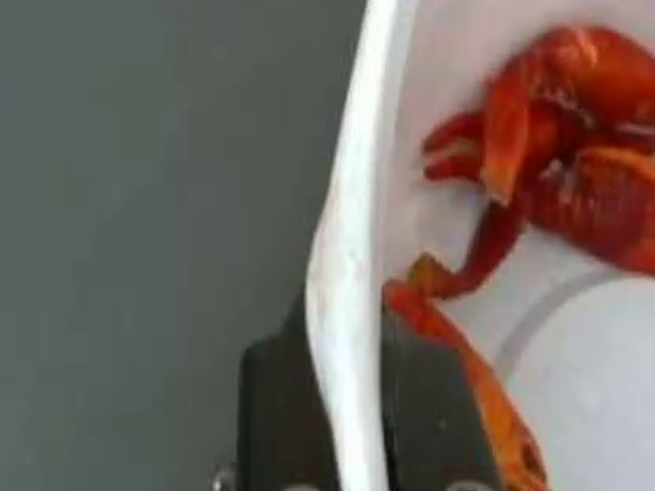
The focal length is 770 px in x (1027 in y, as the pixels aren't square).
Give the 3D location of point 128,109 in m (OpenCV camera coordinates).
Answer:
(-0.061, -0.031, 0.231)

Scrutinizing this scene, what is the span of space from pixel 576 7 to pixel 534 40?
1.2 cm

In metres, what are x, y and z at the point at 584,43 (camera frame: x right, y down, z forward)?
(0.062, -0.036, 0.195)

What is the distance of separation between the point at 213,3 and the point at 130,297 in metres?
0.082

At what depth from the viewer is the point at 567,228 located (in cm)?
20.7

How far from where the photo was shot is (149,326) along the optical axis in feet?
0.685

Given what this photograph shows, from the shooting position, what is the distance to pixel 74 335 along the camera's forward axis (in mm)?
204

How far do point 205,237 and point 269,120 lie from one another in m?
0.036

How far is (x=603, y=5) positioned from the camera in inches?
7.69

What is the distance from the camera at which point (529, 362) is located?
0.648ft

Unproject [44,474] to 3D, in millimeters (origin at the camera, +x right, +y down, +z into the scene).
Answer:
(-73, 44, 189)

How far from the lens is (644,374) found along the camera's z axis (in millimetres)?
203

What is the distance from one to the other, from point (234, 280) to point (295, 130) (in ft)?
0.142

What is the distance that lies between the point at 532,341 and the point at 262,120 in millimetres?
95

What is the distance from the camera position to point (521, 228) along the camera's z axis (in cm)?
20.3

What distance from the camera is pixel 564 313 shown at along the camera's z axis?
20.4 centimetres

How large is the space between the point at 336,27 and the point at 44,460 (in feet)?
0.451

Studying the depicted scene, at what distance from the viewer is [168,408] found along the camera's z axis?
0.201m
